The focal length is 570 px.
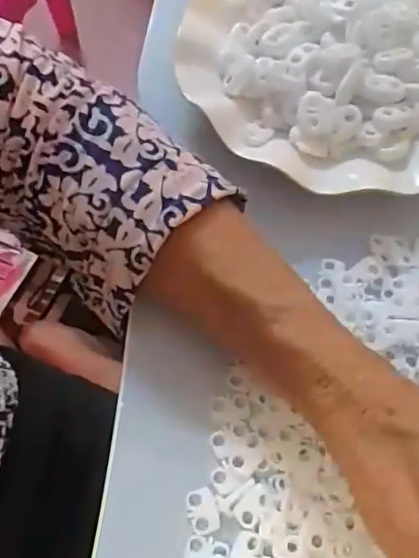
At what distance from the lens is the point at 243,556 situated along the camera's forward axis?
22.9 cm

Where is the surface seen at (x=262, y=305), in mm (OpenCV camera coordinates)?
(21, 10, 220)

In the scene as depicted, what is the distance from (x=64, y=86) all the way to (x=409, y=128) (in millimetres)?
174

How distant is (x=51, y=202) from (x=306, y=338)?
0.423 feet

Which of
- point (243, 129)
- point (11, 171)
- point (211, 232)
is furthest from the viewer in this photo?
point (243, 129)

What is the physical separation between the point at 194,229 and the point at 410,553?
141 mm

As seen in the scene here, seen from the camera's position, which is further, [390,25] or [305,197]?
[390,25]

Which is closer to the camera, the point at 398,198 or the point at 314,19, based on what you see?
the point at 398,198

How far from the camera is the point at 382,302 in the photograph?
27.4cm

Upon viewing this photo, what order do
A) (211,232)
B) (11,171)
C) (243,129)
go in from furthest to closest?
(243,129) → (11,171) → (211,232)

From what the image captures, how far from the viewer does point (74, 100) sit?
25.9 cm

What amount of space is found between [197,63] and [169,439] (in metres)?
0.199

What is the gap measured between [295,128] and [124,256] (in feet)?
0.382

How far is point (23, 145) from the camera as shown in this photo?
25.8 cm

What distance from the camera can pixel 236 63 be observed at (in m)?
0.309

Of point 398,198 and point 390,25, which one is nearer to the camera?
point 398,198

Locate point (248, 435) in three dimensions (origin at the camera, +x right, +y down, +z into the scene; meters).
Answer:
(0.018, 0.069, 0.250)

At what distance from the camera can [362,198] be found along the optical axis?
0.908 feet

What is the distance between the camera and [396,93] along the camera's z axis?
0.299 metres

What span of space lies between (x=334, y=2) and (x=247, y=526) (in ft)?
0.906

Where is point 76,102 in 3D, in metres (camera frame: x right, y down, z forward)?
(-0.058, -0.077, 0.259)

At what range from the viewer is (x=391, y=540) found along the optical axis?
173 millimetres

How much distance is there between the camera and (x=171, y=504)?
0.794 ft
